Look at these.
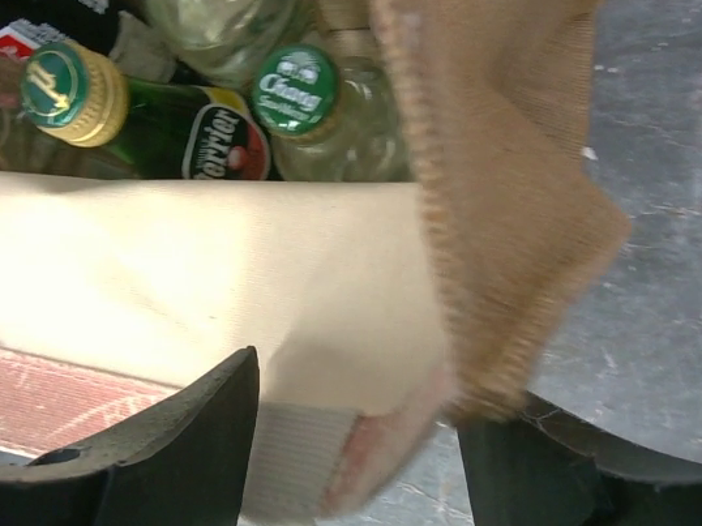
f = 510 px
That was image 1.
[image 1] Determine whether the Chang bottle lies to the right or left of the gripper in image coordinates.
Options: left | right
left

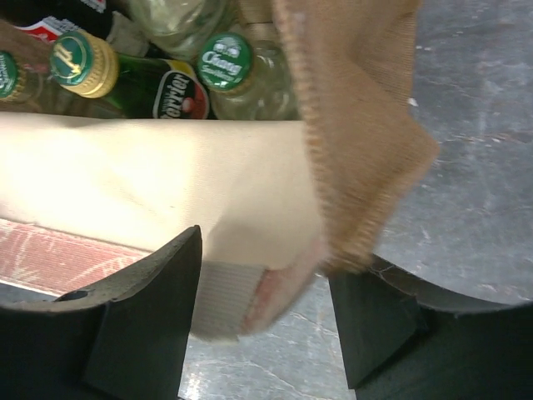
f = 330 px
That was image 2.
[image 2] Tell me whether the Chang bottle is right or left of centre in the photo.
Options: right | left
left

